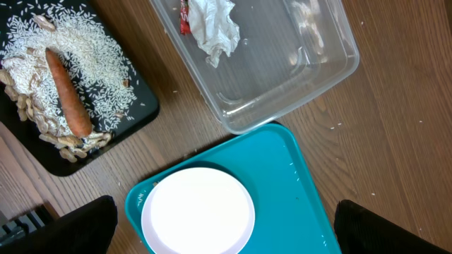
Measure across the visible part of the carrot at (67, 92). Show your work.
Real span ≈ 12.3 cm
Edges: (52, 52), (84, 136)
Span in the image = sqrt((84 - 52)^2 + (136 - 52)^2) = 90 px
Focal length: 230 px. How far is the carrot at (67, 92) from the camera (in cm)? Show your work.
Distance = focal length * real span / span in the image = 230 * 12.3 / 90 = 31.4 cm
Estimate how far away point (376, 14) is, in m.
0.373
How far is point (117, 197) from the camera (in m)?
0.371
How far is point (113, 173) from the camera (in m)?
0.364
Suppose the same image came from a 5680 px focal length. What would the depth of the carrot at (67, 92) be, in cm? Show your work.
Distance = focal length * real span / span in the image = 5680 * 12.3 / 90 = 776.3 cm
